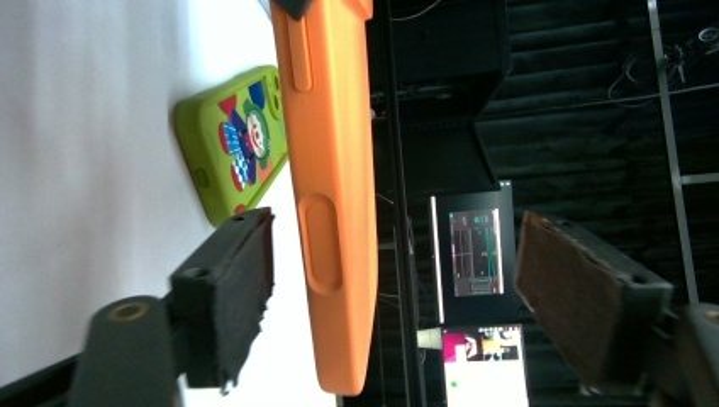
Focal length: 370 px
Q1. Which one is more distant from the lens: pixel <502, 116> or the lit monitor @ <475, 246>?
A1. That's pixel <502, 116>.

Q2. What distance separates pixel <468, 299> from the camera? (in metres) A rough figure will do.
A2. Estimated at 1.4 m.

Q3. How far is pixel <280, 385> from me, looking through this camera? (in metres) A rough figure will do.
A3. Roughly 0.3 m.

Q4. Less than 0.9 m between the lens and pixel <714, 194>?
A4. No

